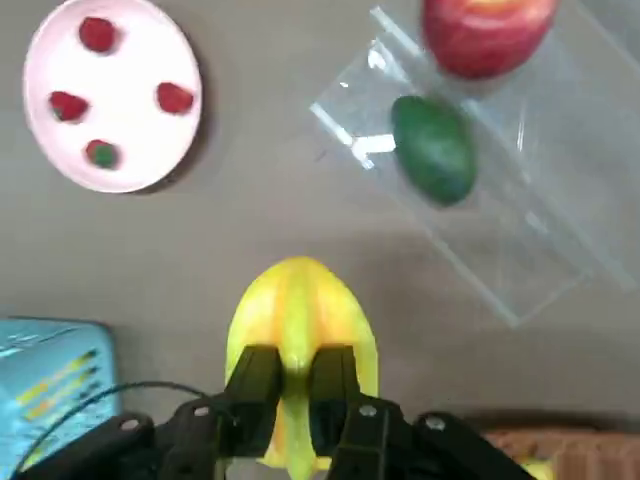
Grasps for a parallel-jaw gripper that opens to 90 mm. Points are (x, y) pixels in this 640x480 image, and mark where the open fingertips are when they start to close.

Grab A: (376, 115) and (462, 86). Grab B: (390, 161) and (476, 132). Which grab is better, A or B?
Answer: B

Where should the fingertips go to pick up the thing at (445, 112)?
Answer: [[386, 163], [482, 134]]

